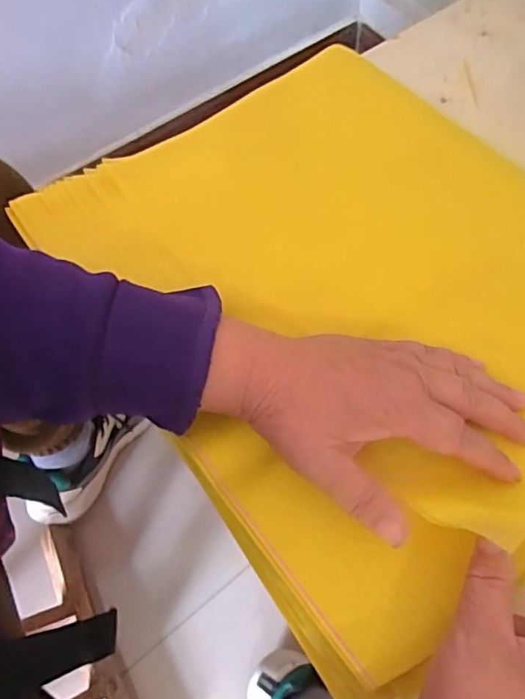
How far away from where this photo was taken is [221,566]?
0.706 metres

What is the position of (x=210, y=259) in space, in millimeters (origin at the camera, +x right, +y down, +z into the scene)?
(-31, -56, 356)

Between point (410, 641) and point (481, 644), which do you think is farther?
point (410, 641)

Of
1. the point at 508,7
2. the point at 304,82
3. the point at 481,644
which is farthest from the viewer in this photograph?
the point at 508,7

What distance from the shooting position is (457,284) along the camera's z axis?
0.332m

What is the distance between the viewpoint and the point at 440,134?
38.8 centimetres

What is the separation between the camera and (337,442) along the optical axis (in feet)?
0.842

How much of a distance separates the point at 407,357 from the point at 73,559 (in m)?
0.607

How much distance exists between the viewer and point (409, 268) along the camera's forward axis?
341mm

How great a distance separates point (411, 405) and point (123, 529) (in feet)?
1.937

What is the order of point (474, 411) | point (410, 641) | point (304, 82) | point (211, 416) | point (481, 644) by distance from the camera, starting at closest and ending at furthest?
1. point (481, 644)
2. point (410, 641)
3. point (474, 411)
4. point (211, 416)
5. point (304, 82)

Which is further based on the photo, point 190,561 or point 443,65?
point 190,561

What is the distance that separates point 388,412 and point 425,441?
0.081ft

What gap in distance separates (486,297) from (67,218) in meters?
0.278

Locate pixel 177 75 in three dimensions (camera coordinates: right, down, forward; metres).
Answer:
(-0.122, -0.413, 0.859)

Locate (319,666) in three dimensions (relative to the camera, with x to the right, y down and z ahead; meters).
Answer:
(0.032, 0.169, 0.279)

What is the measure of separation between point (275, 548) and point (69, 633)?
19.7cm

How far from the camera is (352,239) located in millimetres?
351

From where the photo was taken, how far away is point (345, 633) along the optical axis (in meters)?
0.252

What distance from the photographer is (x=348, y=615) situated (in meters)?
0.254

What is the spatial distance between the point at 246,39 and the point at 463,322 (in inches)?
29.32

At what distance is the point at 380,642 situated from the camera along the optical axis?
0.248 m

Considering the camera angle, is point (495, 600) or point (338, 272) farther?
point (338, 272)
